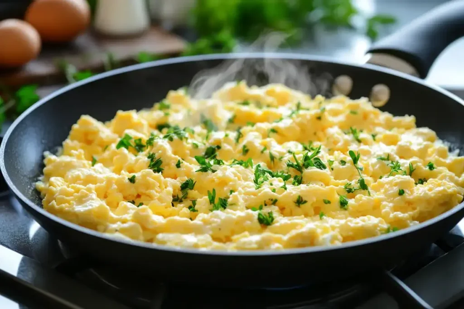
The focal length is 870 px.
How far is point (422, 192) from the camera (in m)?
0.453
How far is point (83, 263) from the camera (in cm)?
44.2
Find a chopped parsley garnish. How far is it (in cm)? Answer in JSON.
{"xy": [359, 170], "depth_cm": 47.9}
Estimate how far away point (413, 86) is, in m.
0.549
